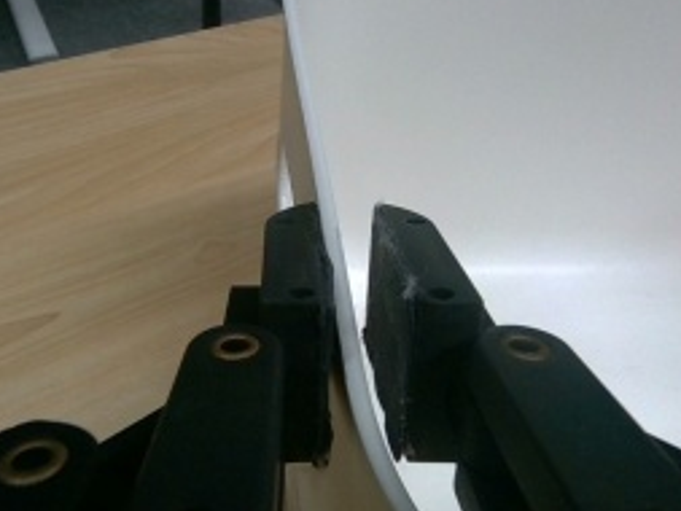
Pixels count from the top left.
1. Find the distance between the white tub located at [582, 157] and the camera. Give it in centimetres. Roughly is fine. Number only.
25
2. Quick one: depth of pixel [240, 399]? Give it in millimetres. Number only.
64
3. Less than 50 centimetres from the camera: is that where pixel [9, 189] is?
Yes
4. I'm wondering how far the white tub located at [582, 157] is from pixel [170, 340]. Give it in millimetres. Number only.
188
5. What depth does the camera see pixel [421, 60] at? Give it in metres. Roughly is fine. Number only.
0.22
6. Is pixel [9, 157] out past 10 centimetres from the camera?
Yes
